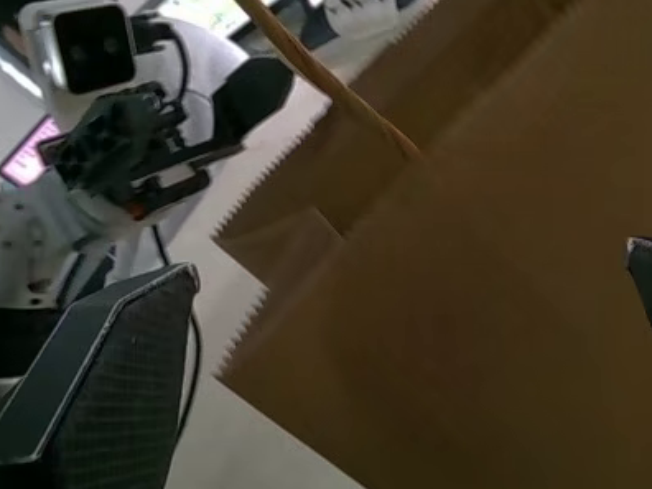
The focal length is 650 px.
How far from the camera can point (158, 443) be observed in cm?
9.0

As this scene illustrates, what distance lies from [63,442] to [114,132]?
25.8cm

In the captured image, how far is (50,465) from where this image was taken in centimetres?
6.2

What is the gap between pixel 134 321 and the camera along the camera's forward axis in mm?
82

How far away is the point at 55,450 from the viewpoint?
0.063 metres

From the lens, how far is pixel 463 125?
0.138 m

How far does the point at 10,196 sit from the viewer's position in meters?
0.358

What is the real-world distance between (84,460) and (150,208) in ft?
0.931

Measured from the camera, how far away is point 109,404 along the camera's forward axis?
74 mm

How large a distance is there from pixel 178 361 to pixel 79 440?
0.032 metres

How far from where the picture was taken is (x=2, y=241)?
1.165ft

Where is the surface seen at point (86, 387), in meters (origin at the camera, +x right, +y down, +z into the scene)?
(-0.025, 0.015, 0.069)

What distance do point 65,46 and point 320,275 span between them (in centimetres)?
22.2

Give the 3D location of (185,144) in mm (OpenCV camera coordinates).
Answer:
(-67, -48, 311)

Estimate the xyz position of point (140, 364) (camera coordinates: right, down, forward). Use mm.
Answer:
(-23, 15, 83)

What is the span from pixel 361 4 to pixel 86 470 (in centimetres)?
74.5

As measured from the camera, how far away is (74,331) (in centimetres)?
7.7

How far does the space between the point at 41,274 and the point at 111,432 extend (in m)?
0.323
